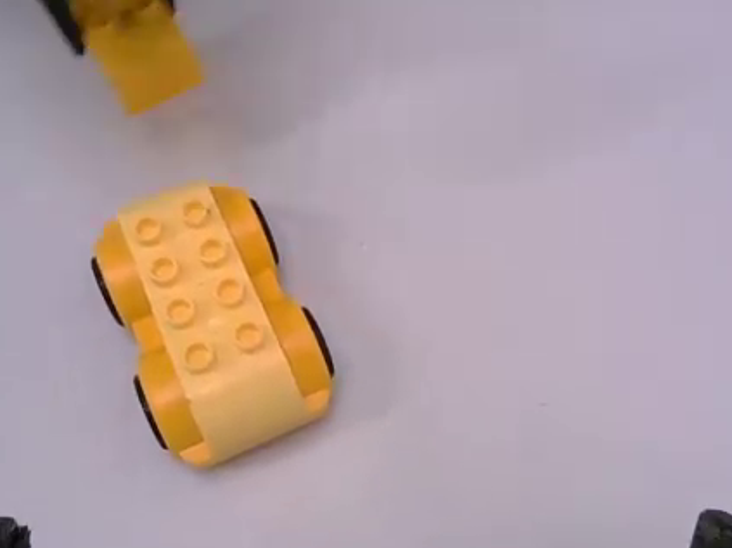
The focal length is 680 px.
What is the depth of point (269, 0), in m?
0.315
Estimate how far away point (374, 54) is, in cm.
30.3
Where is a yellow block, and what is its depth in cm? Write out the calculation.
Location: (135, 38)
Opposite edges: (95, 58), (172, 16)
Span in pixels = √((172 - 95)² + (58 - 16)²) = 88 px
Real span ≈ 3.2 cm
Distance = focal length × real span / span in pixels = 680 × 3.2 / 88 = 24.7 cm
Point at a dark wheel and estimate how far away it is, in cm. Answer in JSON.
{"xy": [97, 272], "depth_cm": 22.3}
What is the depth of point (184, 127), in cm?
28.4
